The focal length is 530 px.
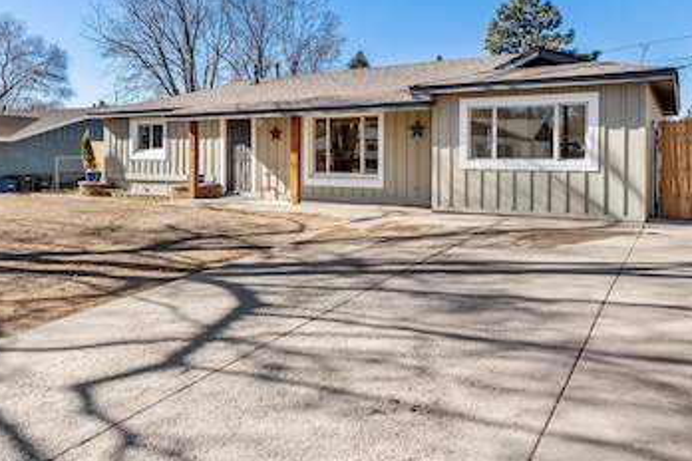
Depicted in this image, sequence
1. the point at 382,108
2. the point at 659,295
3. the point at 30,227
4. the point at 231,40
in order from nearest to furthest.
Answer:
the point at 659,295 → the point at 30,227 → the point at 382,108 → the point at 231,40

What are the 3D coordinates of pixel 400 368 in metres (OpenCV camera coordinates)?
(0.33, 0.83, 3.49)

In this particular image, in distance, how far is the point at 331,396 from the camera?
10.3 feet

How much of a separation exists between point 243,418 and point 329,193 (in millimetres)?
10404

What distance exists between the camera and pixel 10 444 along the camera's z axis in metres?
2.66

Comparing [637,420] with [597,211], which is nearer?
[637,420]

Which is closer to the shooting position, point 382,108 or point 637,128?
point 637,128

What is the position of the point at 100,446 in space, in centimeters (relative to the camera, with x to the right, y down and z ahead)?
(-118, 101, 263)

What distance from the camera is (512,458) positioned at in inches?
98.6

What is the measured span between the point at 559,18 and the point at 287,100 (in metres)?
24.2

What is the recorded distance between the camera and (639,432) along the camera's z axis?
2.71m

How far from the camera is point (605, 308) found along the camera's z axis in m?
4.59

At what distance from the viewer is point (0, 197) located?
15356mm

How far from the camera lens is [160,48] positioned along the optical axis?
31286 mm

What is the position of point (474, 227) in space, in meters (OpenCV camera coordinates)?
(2.07, -0.11, 8.87)

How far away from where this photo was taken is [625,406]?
9.72 ft

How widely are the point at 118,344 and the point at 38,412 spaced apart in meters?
0.99

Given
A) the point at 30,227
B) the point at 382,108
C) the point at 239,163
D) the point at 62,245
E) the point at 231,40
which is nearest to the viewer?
the point at 62,245

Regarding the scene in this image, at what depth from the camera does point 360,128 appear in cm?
1251

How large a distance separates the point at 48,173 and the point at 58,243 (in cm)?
1782

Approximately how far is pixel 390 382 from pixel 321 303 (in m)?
1.66

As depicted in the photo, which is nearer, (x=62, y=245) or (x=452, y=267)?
(x=452, y=267)

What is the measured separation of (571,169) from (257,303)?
710 centimetres
